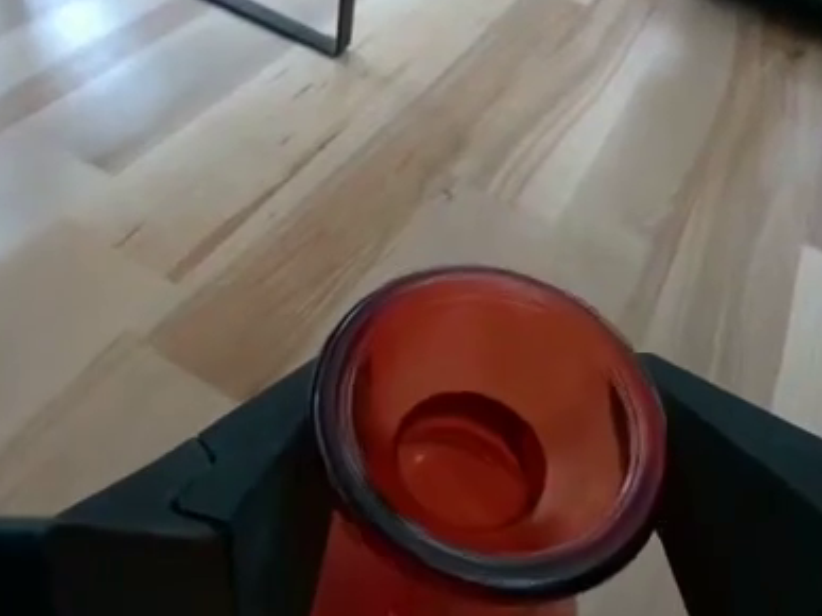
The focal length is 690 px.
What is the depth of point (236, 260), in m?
0.216
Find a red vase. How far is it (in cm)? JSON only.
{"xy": [487, 415], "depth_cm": 10.1}
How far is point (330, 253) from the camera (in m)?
0.225
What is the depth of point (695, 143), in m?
0.305
